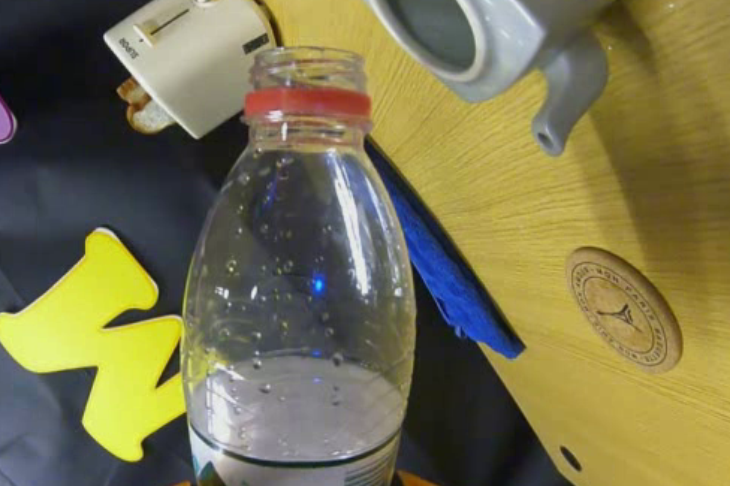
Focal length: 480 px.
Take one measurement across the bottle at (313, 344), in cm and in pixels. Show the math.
Real size ≈ 5.2 cm
Opposite edges: (183, 341), (412, 347)
Apparent size = √((412 - 183)² + (347 - 341)²) = 229 px
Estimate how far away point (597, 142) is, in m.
0.215
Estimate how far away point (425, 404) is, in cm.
66.5
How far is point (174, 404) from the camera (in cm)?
64.4
